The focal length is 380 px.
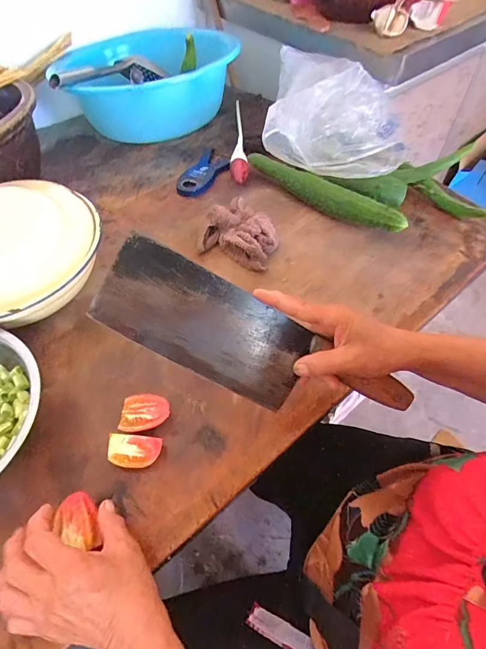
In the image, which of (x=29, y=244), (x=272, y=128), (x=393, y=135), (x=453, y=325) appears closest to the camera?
(x=29, y=244)

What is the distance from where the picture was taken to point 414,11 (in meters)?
0.618

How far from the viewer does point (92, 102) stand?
27.44 inches

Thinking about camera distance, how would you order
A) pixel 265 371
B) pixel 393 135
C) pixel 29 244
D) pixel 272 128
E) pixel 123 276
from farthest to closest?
pixel 393 135 > pixel 272 128 > pixel 29 244 > pixel 265 371 > pixel 123 276

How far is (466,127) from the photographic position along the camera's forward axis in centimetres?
110.7

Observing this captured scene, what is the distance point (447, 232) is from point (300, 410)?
1.247ft

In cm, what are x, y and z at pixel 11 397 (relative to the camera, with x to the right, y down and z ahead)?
(-26.3, 8.3, 42.8)

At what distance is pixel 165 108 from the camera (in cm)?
71.1

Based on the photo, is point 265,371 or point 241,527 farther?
point 241,527

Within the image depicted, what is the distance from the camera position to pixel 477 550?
0.242 metres

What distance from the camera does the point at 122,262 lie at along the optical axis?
12.90 inches

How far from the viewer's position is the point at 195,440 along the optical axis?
42.8 cm

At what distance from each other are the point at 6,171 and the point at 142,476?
49.6 centimetres

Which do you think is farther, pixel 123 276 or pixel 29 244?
pixel 29 244

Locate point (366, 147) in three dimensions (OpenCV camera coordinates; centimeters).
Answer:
(20.7, -29.7, 63.0)

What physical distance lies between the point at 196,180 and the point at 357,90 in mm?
320

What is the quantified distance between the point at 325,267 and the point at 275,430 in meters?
0.255

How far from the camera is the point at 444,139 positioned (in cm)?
104.5

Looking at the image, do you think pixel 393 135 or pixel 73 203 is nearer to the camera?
pixel 73 203

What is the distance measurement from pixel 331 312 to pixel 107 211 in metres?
0.458

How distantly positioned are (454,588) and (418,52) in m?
0.785

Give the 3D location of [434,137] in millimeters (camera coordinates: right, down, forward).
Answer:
(502, -489, 986)

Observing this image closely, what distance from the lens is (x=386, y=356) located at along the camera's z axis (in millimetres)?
340
